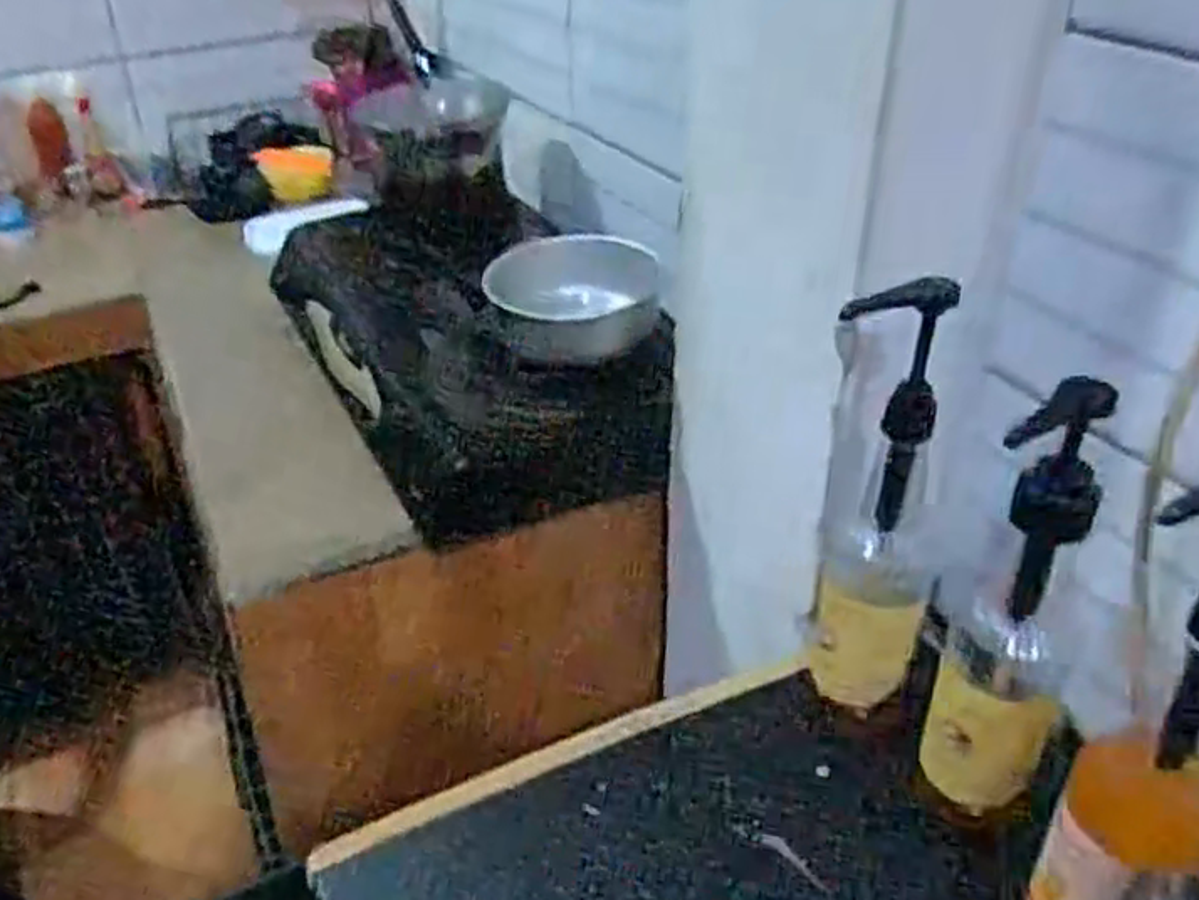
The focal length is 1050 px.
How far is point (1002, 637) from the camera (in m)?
0.608
